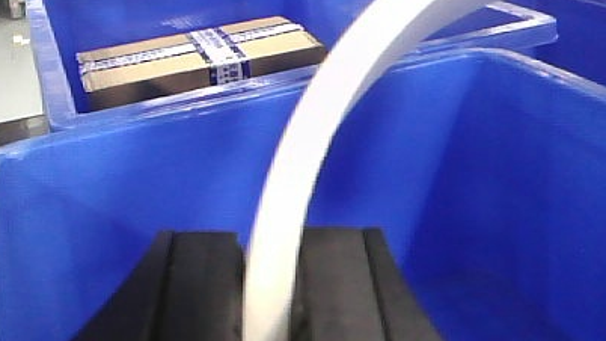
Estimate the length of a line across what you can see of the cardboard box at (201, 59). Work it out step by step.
Physical span ≈ 24.3 cm
Opposite edges: (83, 82), (314, 38)
Span in pixels = sqrt((314 - 83)^2 + (82 - 38)^2) = 235 px
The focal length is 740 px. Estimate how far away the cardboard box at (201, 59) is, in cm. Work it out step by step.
Distance = focal length * physical span / span in pixels = 740 * 24.3 / 235 = 76.5 cm
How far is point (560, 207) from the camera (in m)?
0.405
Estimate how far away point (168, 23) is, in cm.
88.5
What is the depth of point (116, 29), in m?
0.867
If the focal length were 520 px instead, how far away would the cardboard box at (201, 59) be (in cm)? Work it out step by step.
Distance = focal length * physical span / span in pixels = 520 * 24.3 / 235 = 53.8 cm
